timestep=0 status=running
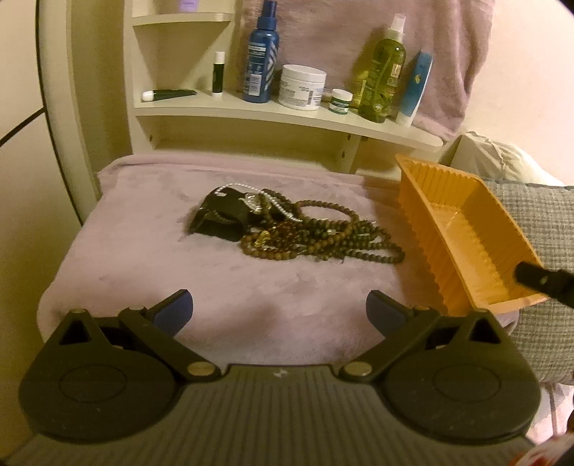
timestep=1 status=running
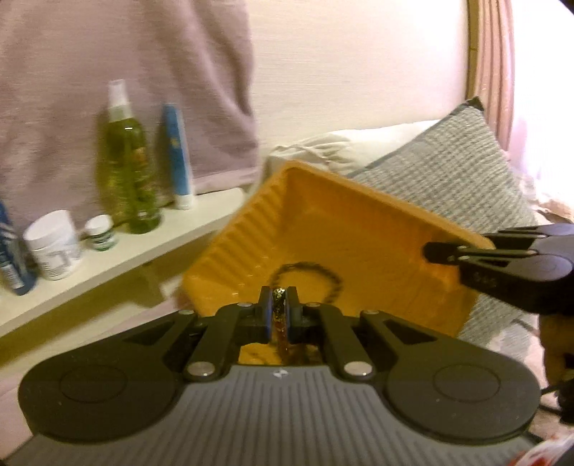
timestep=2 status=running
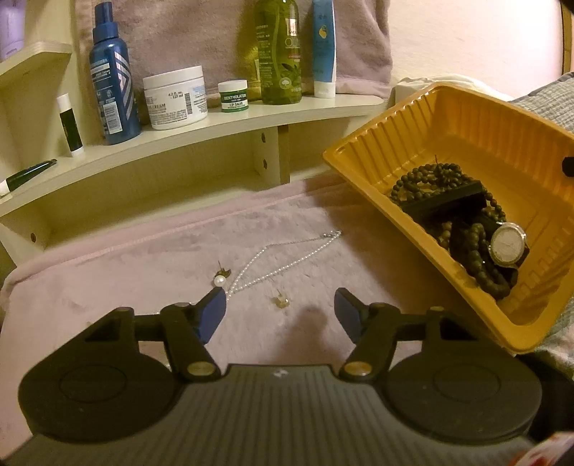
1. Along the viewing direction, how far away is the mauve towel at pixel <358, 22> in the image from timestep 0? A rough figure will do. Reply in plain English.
It's about 29 centimetres away.
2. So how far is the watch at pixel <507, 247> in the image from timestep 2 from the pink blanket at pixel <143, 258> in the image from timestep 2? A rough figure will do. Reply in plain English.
Estimated: 30 centimetres.
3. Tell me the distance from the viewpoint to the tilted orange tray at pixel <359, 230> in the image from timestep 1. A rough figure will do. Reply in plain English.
I'd estimate 31 centimetres.
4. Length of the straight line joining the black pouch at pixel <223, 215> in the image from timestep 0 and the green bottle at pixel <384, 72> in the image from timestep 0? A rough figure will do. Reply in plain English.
30 centimetres
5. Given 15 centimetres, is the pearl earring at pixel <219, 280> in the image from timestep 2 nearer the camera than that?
No
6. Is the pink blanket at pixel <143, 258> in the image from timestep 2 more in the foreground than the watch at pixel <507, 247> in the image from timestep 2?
No
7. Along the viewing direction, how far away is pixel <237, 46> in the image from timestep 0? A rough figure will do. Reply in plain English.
Estimated at 33 centimetres.
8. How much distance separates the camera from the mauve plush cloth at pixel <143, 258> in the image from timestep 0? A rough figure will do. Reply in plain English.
Roughly 24 centimetres.
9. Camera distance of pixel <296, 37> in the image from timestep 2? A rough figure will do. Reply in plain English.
23 centimetres or so.
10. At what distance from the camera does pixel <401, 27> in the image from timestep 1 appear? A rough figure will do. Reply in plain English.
I'd say 62 centimetres.
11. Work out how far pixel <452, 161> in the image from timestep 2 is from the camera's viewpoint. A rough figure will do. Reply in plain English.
Depth: 26 centimetres.
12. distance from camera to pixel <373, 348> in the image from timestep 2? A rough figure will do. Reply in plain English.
It's about 7 centimetres away.
